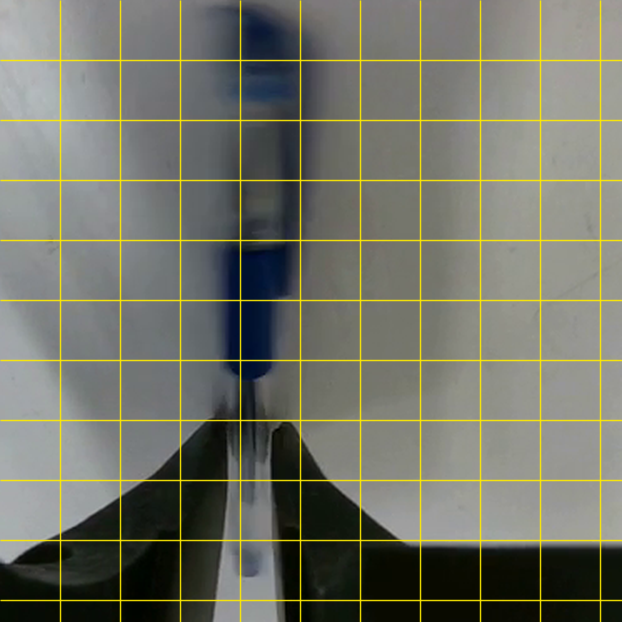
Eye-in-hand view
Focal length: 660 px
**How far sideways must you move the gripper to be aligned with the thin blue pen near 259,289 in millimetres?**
Right by 3mm

